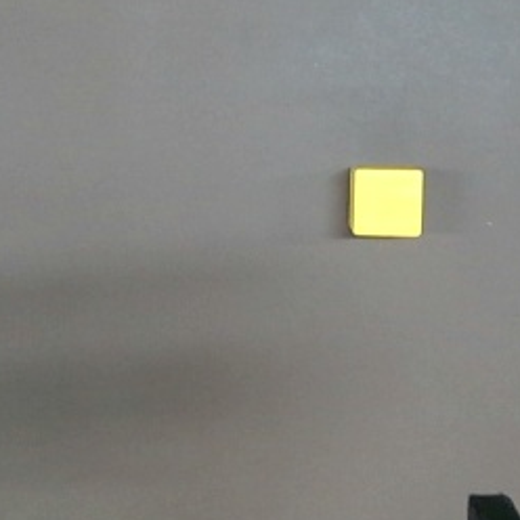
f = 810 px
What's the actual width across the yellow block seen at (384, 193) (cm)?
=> 5.4 centimetres
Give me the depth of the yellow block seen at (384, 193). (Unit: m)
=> 0.613 metres
